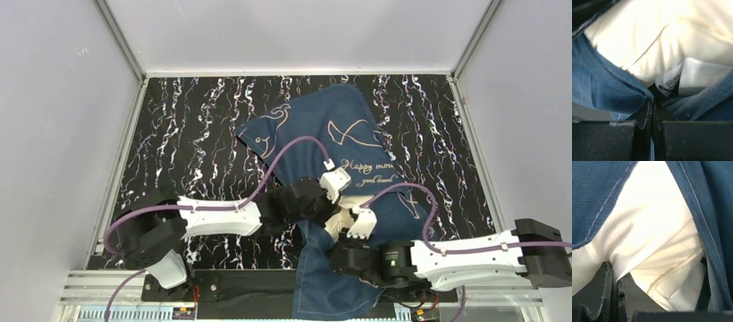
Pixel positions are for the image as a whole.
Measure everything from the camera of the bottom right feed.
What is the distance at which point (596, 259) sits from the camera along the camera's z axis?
0.15 metres

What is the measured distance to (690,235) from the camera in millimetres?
181

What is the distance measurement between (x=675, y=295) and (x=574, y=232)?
0.284 feet

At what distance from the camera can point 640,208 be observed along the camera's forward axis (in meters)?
0.16

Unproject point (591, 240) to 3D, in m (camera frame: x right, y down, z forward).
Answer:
(-0.039, -0.001, 0.147)

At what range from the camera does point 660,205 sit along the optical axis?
17.1 cm

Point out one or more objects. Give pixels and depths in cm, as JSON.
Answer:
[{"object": "pillow", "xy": [648, 215], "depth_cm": 16.5}]

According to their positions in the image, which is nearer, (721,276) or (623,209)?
(623,209)

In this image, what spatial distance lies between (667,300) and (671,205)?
0.227 ft

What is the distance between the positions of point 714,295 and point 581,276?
10.7cm

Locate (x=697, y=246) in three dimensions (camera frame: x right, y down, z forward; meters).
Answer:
(0.034, 0.004, 0.186)

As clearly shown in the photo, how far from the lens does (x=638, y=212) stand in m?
0.16

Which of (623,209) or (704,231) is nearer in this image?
(623,209)

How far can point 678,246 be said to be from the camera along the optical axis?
0.18 meters

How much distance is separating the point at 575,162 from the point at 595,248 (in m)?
0.07

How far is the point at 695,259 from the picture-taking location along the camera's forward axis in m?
0.18

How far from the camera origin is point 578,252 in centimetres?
14.7
